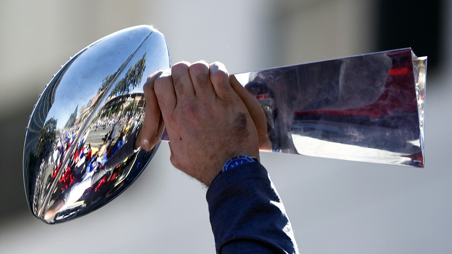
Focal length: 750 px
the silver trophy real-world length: 51 cm
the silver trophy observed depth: 95 cm
